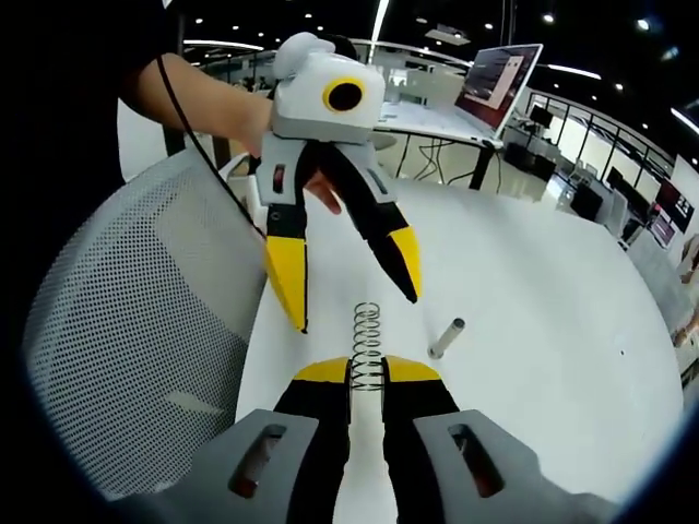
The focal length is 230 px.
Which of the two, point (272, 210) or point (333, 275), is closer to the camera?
point (272, 210)

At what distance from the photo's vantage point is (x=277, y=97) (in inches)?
4.61

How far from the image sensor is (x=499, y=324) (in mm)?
241

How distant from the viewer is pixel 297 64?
0.352 ft

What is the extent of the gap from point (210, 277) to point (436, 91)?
19.079 feet

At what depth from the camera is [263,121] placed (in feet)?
0.59

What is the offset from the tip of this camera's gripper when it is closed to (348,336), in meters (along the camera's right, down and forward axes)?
(-0.014, 0.017, 0.097)

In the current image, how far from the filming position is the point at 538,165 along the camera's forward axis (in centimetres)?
337.9

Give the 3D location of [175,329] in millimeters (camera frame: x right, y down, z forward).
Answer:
(-154, 60, 141)

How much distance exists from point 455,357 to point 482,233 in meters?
0.26

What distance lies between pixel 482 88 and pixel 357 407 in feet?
2.23

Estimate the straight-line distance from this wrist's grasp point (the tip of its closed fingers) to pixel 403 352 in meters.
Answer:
0.10

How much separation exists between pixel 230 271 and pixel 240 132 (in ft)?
0.48

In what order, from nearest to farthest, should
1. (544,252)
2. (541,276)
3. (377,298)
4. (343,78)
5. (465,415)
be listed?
(465,415) < (343,78) < (377,298) < (541,276) < (544,252)

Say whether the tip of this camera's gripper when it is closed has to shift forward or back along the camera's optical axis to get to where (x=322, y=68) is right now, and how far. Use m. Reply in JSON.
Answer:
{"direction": "back", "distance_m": 0.021}

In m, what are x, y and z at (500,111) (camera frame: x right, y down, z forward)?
(0.279, -0.288, 0.325)

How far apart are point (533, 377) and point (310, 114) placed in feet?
1.10

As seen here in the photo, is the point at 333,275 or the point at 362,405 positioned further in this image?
the point at 333,275

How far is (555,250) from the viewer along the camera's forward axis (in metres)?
0.38

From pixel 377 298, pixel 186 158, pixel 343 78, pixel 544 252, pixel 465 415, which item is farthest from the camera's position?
pixel 544 252

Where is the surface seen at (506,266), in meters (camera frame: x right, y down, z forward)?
(0.240, 0.015, 0.324)

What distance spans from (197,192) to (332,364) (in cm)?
20.4

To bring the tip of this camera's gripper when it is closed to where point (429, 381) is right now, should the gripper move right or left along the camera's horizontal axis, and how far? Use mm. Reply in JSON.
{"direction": "right", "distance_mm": 24}

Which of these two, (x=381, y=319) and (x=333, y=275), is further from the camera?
(x=333, y=275)

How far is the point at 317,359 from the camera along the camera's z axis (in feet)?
0.66

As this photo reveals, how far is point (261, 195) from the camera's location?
0.394 feet

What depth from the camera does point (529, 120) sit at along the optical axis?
10.899ft
